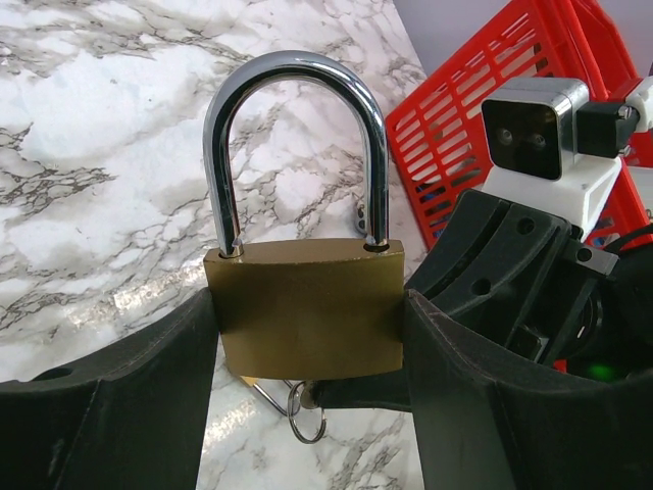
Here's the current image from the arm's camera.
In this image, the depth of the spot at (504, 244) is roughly 173 millimeters.
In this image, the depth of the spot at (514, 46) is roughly 384 millimeters.
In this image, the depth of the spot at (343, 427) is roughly 357 millimeters.
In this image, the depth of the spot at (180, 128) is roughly 335 millimeters.
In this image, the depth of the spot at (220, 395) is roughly 293 millimeters.
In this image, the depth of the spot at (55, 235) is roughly 253 millimeters.
